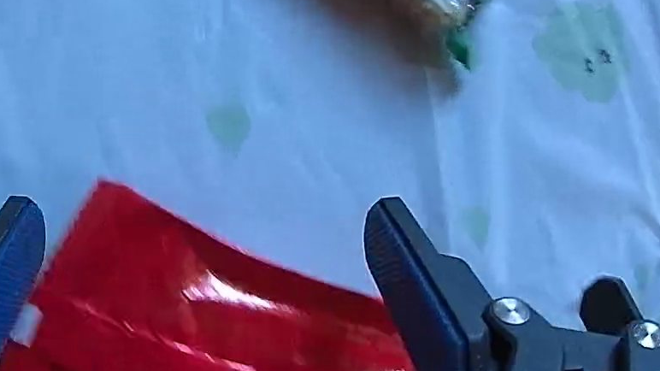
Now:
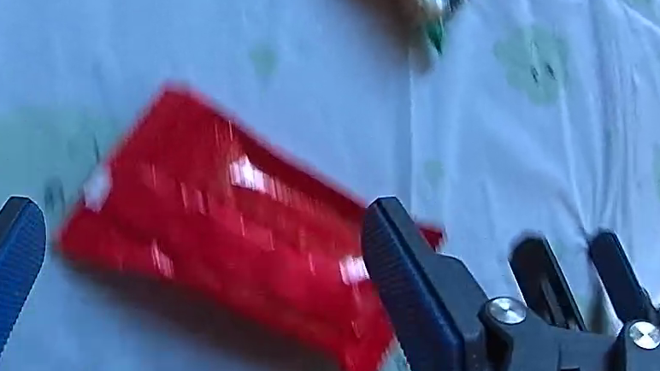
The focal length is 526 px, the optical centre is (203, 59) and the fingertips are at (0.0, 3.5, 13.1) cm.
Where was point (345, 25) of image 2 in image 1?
[334, 53]
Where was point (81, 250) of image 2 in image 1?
out of view
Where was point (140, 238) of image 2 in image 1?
out of view
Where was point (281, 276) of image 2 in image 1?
out of view
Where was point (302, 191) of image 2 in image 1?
[290, 302]
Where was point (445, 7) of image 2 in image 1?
[465, 5]
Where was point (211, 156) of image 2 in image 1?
[160, 279]
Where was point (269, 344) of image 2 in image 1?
out of view
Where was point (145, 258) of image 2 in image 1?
out of view
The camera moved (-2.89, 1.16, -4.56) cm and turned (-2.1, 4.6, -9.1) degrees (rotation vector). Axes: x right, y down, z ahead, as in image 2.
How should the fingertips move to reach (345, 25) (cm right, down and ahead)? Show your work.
In image 1: (334, 53)
Lens distortion: small
Corrected for the turn = (334, 53) rotated by (2.1, -4.6, 9.1) degrees = (291, 51)
Shift in x = 291 - 345 = -54 px
Pixels from centre = 291 - 203 = 88 px
Depth = (focal length × move right - pixels from centre × move ahead) / shift = (526 × (-2.89) - 88 × (-4.56)) / (-54) = (-1520.14 - (-401.28)) / (-54) = -1118.86 / (-54) = 20.7 cm
Right of the camera ≈ 5.8 cm
Down from the camera ≈ -1.4 cm
From the fingertips = (right, down, depth) - fingertips = (5.8, -1.4, 20.7) - (0.0, 3.5, 13.1) = (5.8, -4.9, 7.6) cm
Would closing now pinch that exact spot? no
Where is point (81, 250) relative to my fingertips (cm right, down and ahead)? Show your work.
In image 1: out of view, so can't triangulate
Estimated depth ≈ 14.5 cm
Right of the camera ≈ -3.6 cm
Down from the camera ≈ 5.6 cm
From the fingertips = (right, down, depth) - fingertips = (-3.6, 5.6, 14.5) - (0.0, 3.5, 13.1) = (-3.6, 2.1, 1.4) cm
Would closing now pinch that exact spot? no
